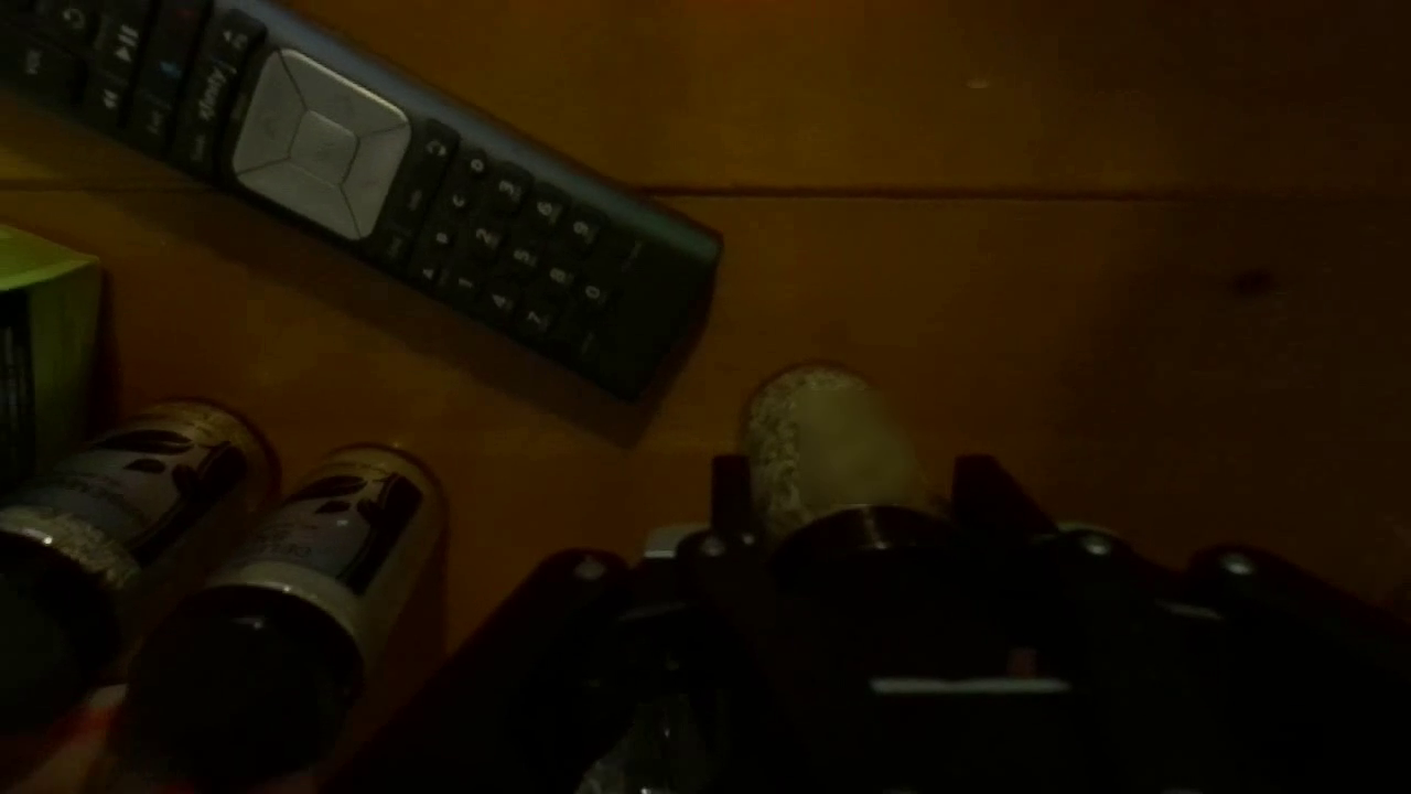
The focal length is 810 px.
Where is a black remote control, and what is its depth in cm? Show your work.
Pixel: (213, 81)
Opposite edges: (312, 229), (393, 70)
Apparent span = sqrt((393 - 312)**2 + (229 - 70)**2) = 178 px
Physical span ~ 4.5 cm
Depth = focal length * physical span / apparent span = 810 * 4.5 / 178 = 20.5 cm
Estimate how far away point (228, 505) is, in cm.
22.7
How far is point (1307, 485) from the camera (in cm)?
27.2
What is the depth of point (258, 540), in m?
0.20
